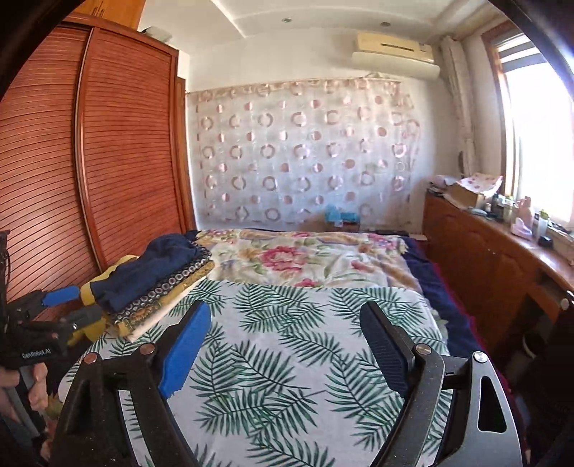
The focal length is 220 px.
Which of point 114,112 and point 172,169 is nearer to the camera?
point 114,112

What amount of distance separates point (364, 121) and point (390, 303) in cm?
182.9

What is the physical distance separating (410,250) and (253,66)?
210.3 cm

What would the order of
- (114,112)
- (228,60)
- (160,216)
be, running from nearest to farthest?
(114,112)
(160,216)
(228,60)

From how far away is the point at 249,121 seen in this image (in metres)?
1.864

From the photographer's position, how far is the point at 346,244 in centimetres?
136.1

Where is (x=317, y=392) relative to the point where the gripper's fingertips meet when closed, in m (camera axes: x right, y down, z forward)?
(0.051, 0.200, 0.170)

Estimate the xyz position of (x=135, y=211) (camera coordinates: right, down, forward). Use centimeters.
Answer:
(-71.8, -16.1, 88.9)

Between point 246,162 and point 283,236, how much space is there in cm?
98.8

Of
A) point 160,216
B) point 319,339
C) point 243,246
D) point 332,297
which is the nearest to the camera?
point 319,339

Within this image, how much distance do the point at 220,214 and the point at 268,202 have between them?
0.546 metres

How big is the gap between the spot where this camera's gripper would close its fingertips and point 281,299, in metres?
0.411

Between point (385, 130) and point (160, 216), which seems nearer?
point (160, 216)

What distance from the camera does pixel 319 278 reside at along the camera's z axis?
1.056 meters

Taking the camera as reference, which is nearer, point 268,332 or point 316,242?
point 268,332

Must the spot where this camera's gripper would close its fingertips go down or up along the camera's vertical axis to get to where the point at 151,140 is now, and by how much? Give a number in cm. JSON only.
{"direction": "up", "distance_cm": 58.7}

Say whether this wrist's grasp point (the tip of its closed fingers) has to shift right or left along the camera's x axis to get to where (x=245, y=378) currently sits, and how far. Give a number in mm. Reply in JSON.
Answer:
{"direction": "left", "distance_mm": 67}

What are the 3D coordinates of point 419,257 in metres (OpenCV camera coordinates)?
(0.818, 0.073, 1.170)

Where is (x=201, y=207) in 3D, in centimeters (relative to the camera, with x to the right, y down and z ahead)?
(-90.9, -40.5, 229.6)

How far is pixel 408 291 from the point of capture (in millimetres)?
512

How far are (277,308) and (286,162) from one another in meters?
1.747

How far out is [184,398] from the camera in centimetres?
27.7

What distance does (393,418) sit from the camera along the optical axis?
22.5cm

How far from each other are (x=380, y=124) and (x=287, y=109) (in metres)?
0.873

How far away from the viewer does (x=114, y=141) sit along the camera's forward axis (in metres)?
0.677

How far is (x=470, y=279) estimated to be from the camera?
3.696 feet

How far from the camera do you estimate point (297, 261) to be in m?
1.221
